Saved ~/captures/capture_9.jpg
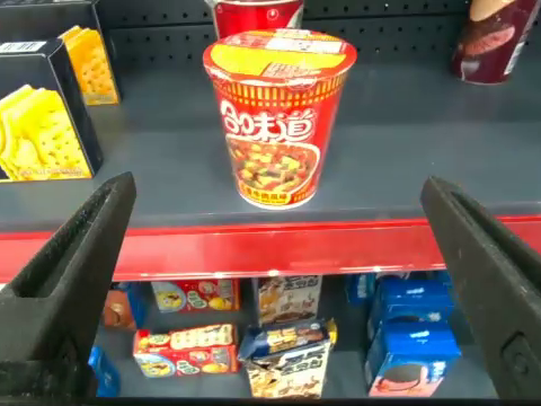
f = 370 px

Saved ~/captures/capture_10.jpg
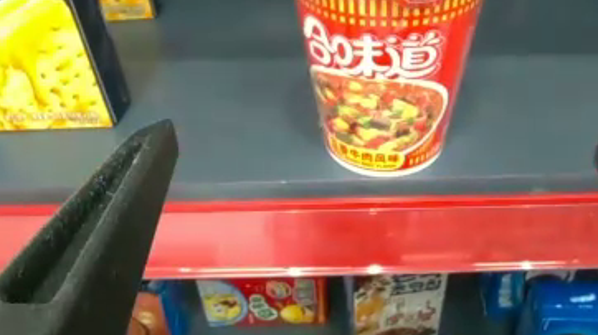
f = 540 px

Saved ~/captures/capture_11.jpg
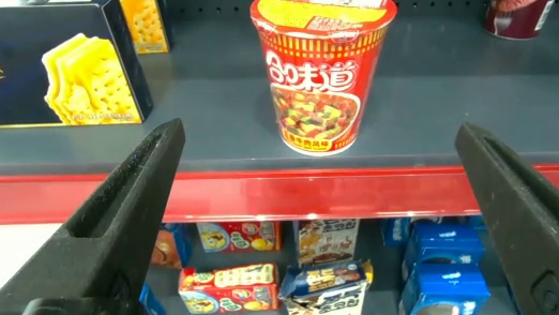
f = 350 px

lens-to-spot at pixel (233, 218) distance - 0.261 meters
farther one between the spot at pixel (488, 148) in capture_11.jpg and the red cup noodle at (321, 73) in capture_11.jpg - The red cup noodle at (321, 73) in capture_11.jpg
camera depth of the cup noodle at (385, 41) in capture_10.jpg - 0.201 meters
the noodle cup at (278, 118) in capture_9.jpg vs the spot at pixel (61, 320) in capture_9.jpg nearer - The spot at pixel (61, 320) in capture_9.jpg
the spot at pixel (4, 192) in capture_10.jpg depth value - 0.264 meters
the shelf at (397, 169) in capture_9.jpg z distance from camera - 0.291 meters
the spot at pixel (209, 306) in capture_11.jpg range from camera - 0.528 meters
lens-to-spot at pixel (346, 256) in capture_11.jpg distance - 0.594 meters
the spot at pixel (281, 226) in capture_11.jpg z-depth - 0.592 meters
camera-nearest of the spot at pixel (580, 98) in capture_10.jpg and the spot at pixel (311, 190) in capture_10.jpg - The spot at pixel (311, 190) in capture_10.jpg
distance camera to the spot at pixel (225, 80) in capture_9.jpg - 0.196 meters
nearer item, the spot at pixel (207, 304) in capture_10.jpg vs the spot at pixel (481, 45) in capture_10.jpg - The spot at pixel (481, 45) in capture_10.jpg
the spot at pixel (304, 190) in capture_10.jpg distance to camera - 0.252 meters
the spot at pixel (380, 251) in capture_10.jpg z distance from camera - 0.256 meters
